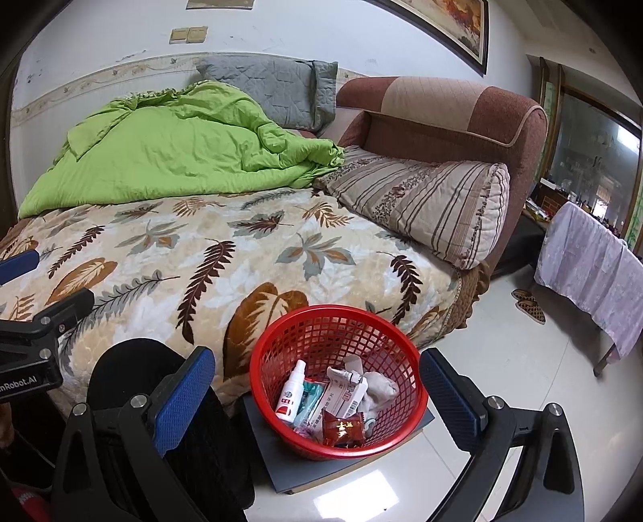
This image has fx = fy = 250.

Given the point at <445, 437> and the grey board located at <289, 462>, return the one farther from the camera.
point at <445, 437>
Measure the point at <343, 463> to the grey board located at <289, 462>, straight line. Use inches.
3.4
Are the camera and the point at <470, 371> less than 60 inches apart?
Yes.
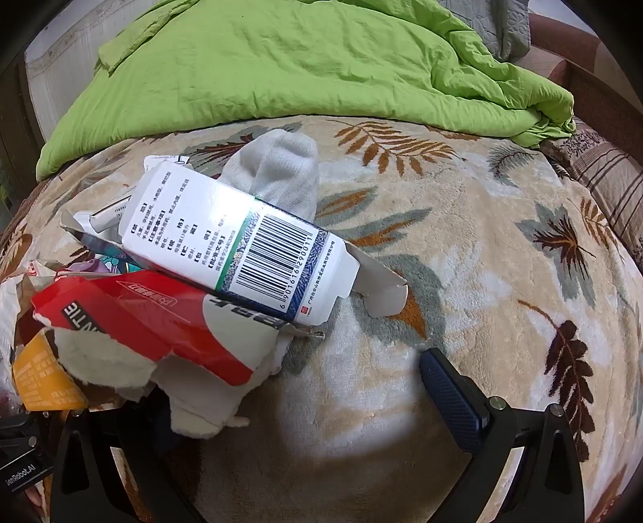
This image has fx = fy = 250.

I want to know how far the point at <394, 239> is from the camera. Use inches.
5.9
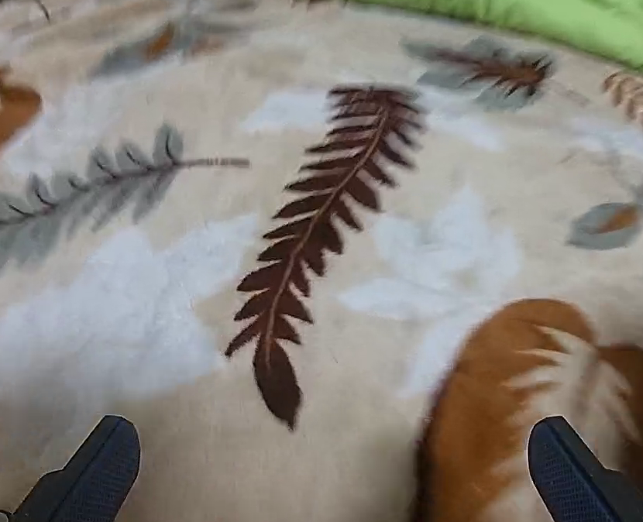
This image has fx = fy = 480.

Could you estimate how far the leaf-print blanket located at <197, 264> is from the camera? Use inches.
7.4
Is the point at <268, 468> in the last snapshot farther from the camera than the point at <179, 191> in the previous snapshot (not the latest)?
Yes.
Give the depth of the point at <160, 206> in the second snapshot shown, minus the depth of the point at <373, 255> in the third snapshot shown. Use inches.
-5.4
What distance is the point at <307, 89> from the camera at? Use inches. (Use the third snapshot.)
11.1
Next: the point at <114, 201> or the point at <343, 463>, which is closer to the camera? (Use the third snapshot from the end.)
point at <343, 463>
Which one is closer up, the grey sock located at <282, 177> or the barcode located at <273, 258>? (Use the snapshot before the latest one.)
barcode
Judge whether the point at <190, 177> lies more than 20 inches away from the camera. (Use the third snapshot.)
No.
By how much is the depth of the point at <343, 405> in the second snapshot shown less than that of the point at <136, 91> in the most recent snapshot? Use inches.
6.9
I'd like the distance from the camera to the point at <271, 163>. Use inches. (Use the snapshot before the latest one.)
4.3
